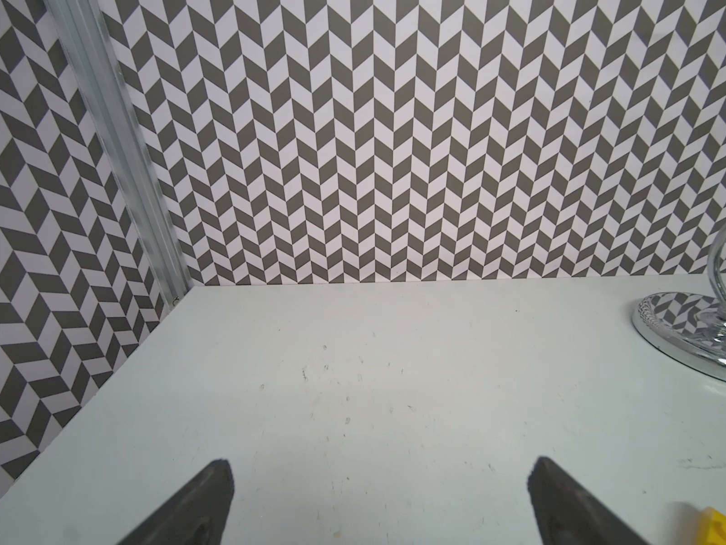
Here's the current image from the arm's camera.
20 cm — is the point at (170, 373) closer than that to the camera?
No.
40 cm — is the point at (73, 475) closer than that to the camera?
Yes.
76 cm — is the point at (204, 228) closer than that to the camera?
Yes.
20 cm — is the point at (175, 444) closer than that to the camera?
No.
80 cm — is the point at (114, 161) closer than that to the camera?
Yes.
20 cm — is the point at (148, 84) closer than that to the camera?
No.
